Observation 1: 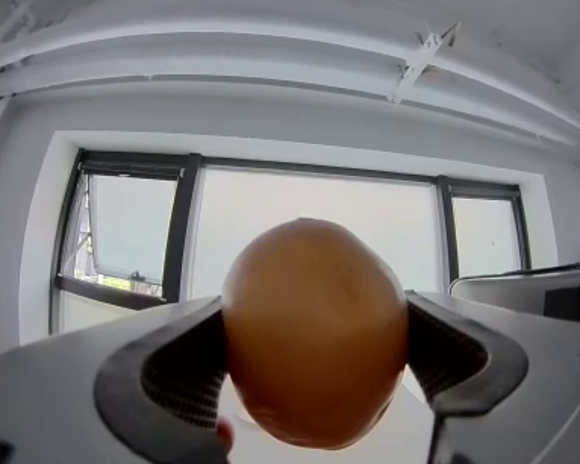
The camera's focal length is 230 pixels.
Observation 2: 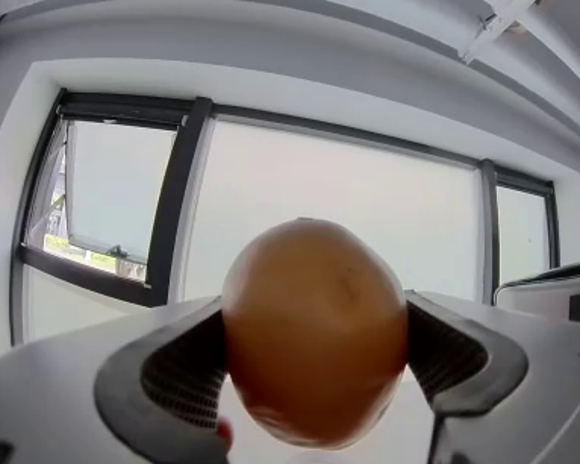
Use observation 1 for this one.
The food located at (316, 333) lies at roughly 3 inches from the camera.
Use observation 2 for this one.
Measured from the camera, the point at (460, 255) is 44 inches away.
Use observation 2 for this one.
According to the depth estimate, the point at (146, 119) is 36 inches from the camera.
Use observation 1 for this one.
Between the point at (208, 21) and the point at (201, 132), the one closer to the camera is the point at (208, 21).
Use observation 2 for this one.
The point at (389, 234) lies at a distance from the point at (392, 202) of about 6 inches.
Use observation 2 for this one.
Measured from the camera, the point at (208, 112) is 37 inches away.
